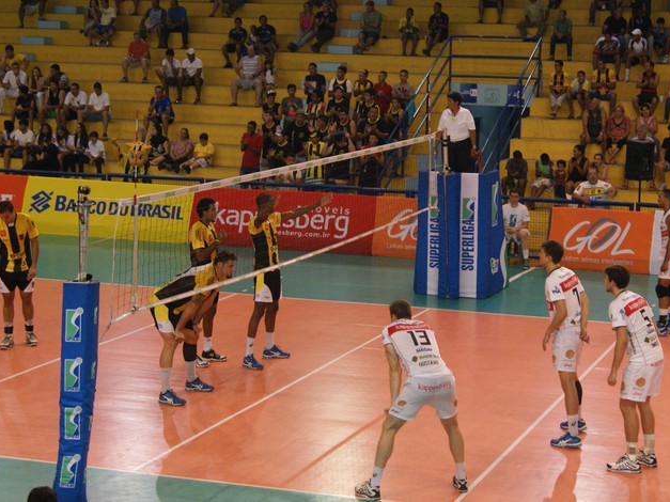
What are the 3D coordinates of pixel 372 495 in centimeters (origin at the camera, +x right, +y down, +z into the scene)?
(34, 220, 989)

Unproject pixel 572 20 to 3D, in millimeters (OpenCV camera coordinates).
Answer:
(6321, -6136, 29319)

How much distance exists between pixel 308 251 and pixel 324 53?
28.7 feet

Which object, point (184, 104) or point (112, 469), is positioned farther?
point (184, 104)

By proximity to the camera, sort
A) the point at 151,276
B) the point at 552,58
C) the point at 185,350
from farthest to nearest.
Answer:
the point at 552,58, the point at 151,276, the point at 185,350

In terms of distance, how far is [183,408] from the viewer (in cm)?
1256

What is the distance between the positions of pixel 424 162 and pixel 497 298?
7.99 metres

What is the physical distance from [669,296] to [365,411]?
6.20 m

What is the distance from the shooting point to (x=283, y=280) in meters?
20.6

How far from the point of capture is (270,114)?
1052 inches

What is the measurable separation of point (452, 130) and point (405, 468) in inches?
368

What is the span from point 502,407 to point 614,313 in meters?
2.61

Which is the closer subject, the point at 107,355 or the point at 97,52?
the point at 107,355

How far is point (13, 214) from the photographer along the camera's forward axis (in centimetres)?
1488

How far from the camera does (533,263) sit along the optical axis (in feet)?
73.6

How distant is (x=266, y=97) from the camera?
2929 cm

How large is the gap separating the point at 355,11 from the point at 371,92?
5.85 m

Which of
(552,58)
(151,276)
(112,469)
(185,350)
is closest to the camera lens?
(112,469)

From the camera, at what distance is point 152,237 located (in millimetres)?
24783

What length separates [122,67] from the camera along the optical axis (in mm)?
31729

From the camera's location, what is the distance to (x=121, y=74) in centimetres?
3207

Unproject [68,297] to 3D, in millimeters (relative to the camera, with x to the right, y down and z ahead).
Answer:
(-2284, 399, 9430)

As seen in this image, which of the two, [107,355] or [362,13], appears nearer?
[107,355]
